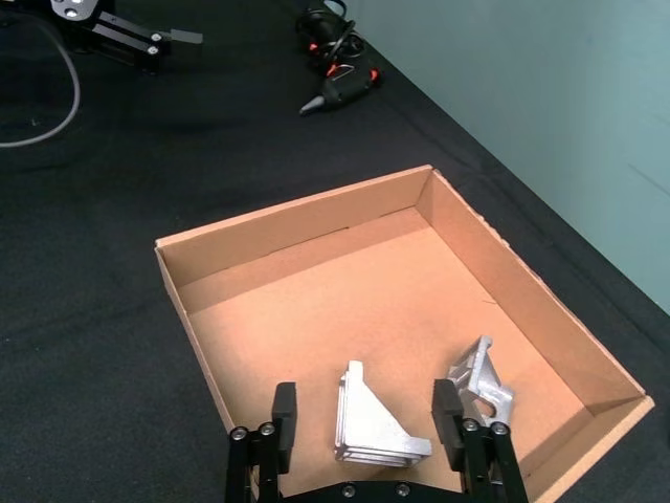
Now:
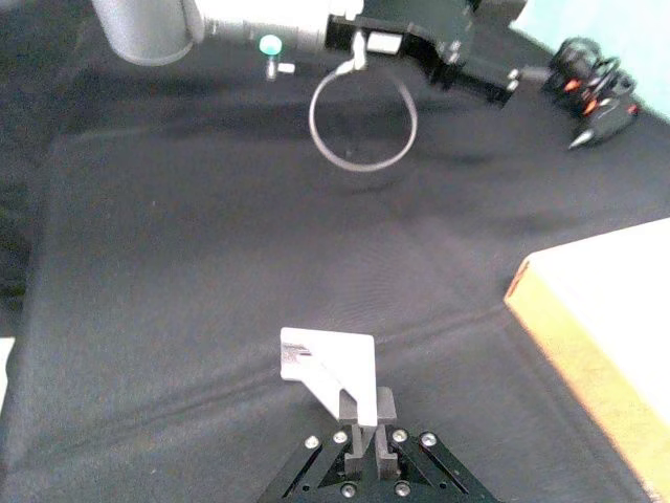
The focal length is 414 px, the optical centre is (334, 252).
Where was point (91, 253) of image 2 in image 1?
out of view
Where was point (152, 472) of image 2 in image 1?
out of view
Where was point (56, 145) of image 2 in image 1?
out of view
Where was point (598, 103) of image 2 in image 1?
[336, 67]
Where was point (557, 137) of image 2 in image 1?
[295, 102]
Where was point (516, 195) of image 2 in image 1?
[224, 167]
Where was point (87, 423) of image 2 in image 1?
out of view
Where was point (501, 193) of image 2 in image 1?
[207, 165]
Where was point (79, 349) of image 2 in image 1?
out of view
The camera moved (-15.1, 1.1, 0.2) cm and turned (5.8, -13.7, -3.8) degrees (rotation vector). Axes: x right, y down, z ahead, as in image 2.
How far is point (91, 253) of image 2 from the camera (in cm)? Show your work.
Match in image 1: out of view, so can't triangulate
Depth ≈ 26.5 cm
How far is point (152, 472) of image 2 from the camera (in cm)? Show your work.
Match in image 1: out of view, so can't triangulate
Depth ≈ 18.1 cm
